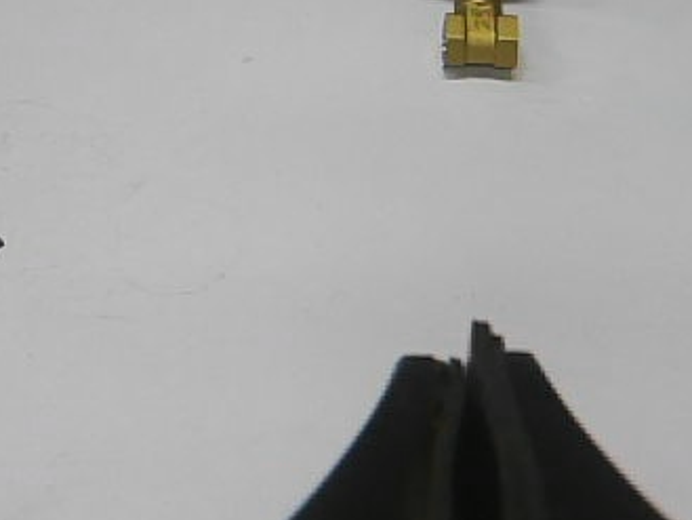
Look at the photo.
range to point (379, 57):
19 inches
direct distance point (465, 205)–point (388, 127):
2 inches
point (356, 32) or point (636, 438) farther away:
point (356, 32)
